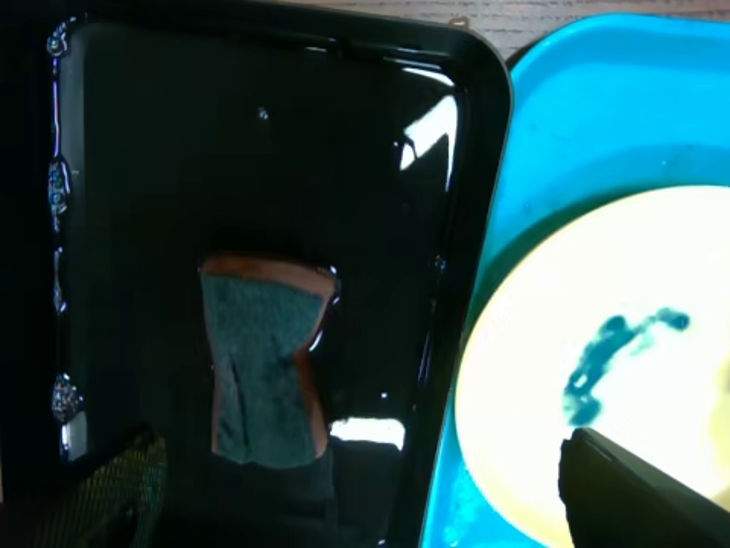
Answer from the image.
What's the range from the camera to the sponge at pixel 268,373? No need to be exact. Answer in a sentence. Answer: From the look of it, the sponge at pixel 268,373 is 21 cm from the camera.
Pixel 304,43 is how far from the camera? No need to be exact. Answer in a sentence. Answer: From the viewpoint of this photo, pixel 304,43 is 20 cm away.
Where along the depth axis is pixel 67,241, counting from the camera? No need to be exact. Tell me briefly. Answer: Pixel 67,241 has a depth from the camera of 22 cm.
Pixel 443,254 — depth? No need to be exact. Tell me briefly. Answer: The camera depth at pixel 443,254 is 22 cm.
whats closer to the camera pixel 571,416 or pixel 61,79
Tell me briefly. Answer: Depth-wise, of pixel 571,416 and pixel 61,79, the nearer is pixel 61,79.
